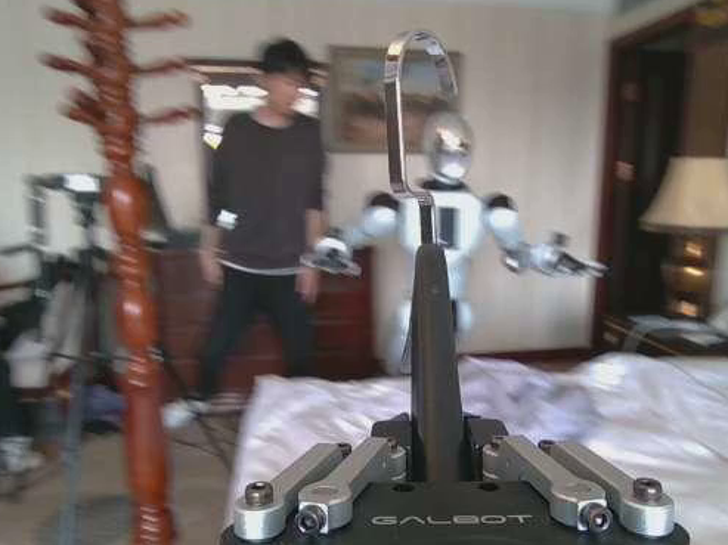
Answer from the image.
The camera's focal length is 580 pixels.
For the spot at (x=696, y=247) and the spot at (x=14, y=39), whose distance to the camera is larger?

The spot at (x=14, y=39)

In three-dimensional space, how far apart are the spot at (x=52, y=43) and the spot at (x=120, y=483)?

Roughly 7.8 feet

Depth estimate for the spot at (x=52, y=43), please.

Roughly 10.9 feet

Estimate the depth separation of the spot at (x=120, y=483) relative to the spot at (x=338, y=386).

Roughly 2.3 feet

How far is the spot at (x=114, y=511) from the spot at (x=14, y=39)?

Roughly 8.4 feet

